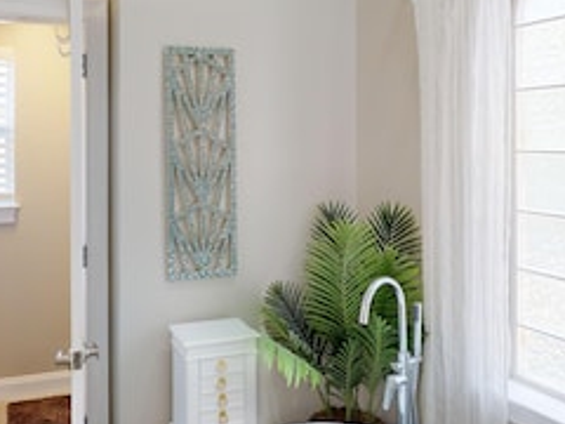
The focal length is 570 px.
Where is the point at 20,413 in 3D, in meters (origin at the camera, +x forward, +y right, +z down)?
(3.24, -1.60, 1.22)

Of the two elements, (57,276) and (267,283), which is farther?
(57,276)

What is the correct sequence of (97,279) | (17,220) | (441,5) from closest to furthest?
(441,5)
(97,279)
(17,220)

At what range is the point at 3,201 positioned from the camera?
3.36m

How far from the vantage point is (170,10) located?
2346mm

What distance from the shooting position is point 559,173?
2.05 m

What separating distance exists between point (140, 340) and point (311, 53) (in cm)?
149

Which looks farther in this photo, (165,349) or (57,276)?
(57,276)

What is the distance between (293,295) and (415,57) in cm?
109

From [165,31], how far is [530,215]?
1.55 metres

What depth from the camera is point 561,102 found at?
2044 millimetres

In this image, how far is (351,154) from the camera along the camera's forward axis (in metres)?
2.76

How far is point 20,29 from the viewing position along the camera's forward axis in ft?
10.9

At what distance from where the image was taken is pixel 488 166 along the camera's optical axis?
1.96 m

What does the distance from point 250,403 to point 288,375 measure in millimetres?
272

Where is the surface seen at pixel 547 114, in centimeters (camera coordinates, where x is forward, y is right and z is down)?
(209, 85, -33)

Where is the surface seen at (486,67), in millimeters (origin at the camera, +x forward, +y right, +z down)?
(1938, 614, -457)

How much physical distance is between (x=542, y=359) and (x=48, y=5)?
92.2 inches

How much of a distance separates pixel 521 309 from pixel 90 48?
6.49 feet

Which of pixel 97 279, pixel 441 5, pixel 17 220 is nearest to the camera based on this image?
pixel 441 5

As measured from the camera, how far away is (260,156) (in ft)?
8.43

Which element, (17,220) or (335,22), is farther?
(17,220)

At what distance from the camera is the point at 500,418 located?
195 centimetres
